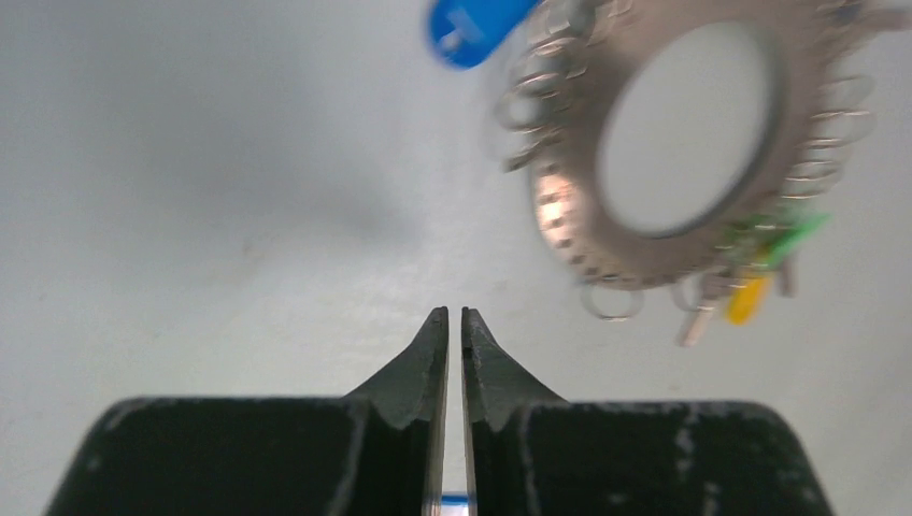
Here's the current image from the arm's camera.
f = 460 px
With 10 cm more along my pointing direction, would I still be short of the yellow tag at (749, 296)?

no

How far must I translate sideways so my jaws align with the yellow tag at (749, 296) (centimetres)? Reply in plain English.

About 15.6 cm right, I think.

